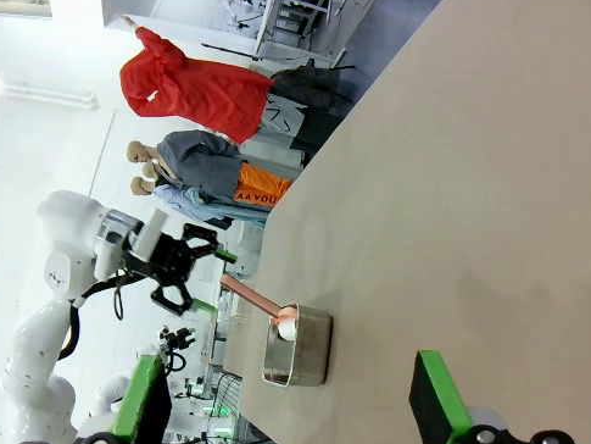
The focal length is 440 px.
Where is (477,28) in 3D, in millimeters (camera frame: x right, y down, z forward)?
(189, -205, 406)

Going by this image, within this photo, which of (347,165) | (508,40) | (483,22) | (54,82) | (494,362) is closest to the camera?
(494,362)

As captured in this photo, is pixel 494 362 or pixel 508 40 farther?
pixel 508 40

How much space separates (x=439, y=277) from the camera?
395 millimetres

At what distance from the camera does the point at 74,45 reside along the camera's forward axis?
12.300 feet

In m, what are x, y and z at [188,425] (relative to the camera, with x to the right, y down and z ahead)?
(-0.543, 1.015, 2.011)

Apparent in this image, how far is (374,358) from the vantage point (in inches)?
18.86

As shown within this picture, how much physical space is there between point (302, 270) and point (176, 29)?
3.67 metres

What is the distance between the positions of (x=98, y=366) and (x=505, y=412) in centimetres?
478.4

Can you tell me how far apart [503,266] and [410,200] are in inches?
7.34

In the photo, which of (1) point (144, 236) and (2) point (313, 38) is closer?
(1) point (144, 236)

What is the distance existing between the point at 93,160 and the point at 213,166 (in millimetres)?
1836

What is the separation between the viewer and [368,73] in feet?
10.19

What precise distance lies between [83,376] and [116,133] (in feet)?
8.89

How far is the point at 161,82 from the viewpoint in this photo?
234.7cm

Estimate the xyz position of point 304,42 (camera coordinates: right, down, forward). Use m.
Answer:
(0.092, -1.995, 4.620)

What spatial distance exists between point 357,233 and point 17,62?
15.614 feet

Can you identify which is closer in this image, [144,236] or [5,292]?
[144,236]

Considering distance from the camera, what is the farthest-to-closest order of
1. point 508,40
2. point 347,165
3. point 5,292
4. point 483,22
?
point 5,292, point 347,165, point 483,22, point 508,40

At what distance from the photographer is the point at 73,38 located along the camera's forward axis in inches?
144.73

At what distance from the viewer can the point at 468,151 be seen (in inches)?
15.37

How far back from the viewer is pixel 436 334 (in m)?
0.38

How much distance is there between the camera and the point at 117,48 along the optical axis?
12.543 ft
